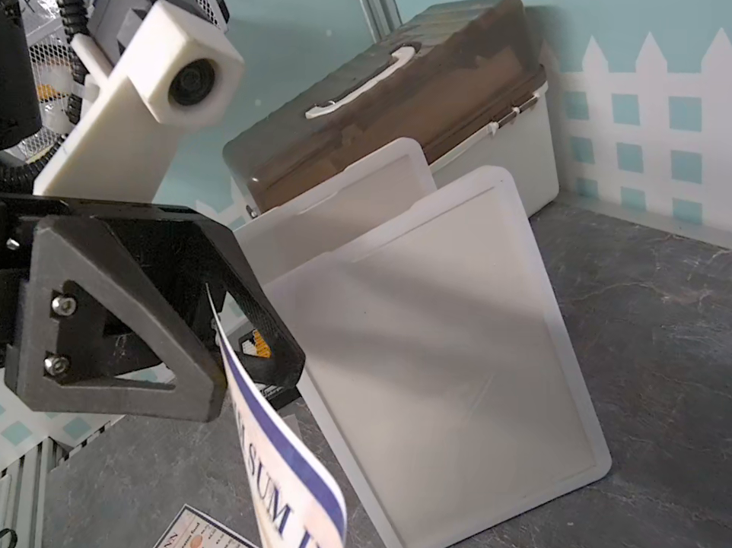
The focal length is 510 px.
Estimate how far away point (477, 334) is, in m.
0.323
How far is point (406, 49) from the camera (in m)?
0.536
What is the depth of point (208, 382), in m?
0.165
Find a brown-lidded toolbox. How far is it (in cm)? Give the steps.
Position in the image: (450, 75)
Edge pixels: (237, 182), (534, 33)
Span in pixels = √((534 − 237)² + (182 − 33)²) = 332 px
Physical span ≈ 32.9 cm
Distance from the camera = focal length × physical span ÷ span in pixels = 510 × 32.9 ÷ 332 = 50.5 cm
